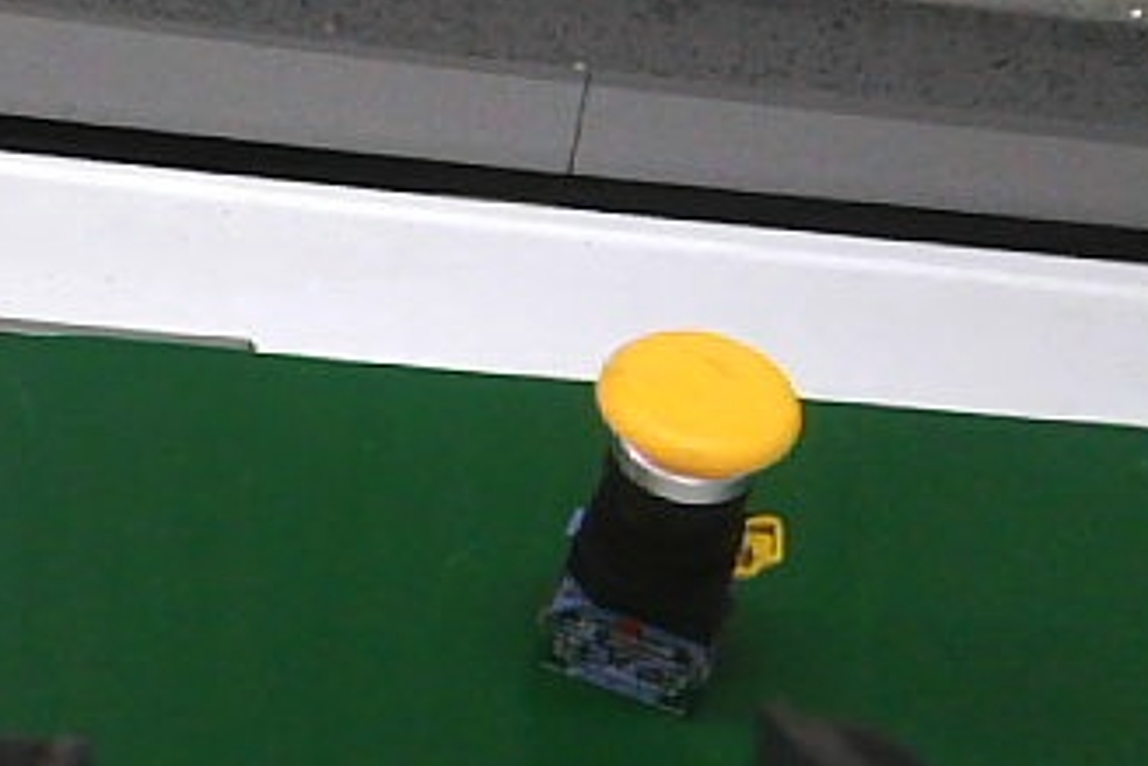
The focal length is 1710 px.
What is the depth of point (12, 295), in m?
0.545
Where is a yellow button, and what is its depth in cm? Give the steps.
Location: (705, 407)
Opposite edges: (600, 405), (799, 405)
Span in the image = 799 − 600 = 199 px
Actual span ≈ 3.8 cm
Depth = focal length × actual span / span in the image = 1710 × 3.8 / 199 = 32.7 cm
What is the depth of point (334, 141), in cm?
60.5
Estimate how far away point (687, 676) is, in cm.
35.3
